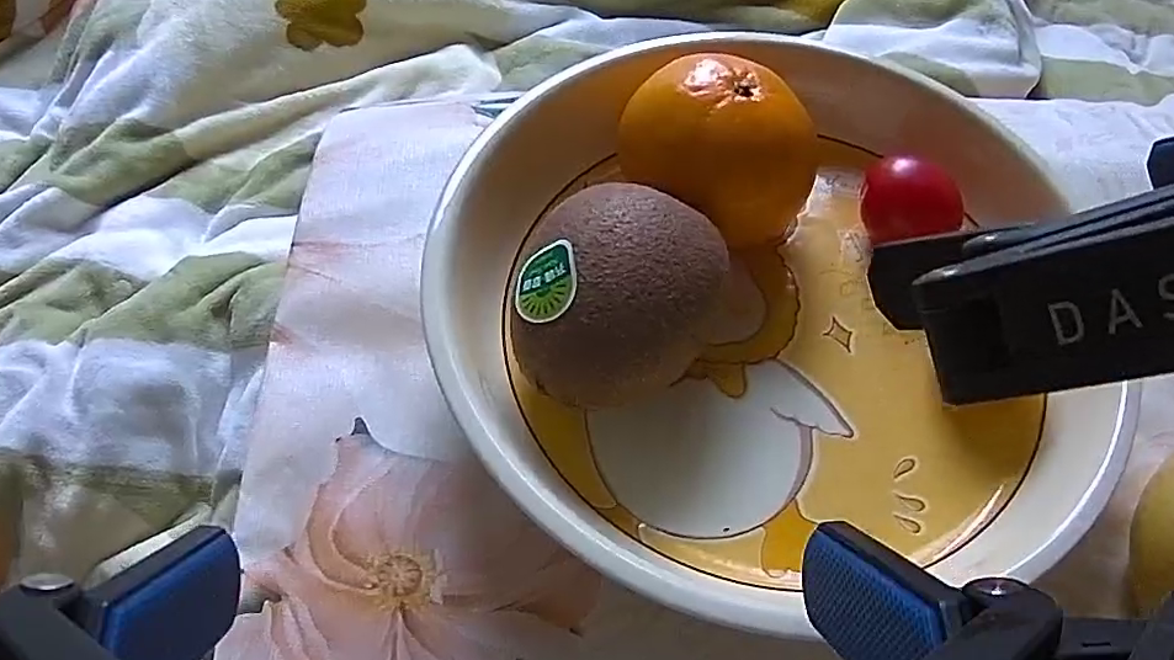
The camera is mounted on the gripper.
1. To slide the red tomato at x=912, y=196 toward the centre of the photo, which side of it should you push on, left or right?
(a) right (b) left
(a)
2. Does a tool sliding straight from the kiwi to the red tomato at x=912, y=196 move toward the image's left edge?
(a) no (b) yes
(a)
